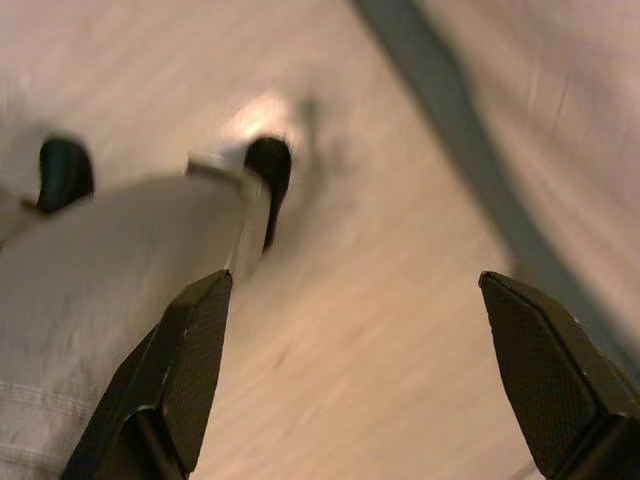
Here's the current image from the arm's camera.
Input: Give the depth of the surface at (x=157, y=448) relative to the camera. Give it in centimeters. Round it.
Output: Looks like 7 cm.
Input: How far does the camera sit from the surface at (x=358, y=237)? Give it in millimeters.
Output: Roughly 636 mm from the viewpoint.
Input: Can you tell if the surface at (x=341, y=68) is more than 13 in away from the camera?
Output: Yes
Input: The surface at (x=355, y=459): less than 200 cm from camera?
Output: Yes
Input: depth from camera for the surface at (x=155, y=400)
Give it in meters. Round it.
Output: About 0.07 m.
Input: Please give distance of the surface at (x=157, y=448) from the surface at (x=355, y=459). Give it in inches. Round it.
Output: Somewhere around 35 in.
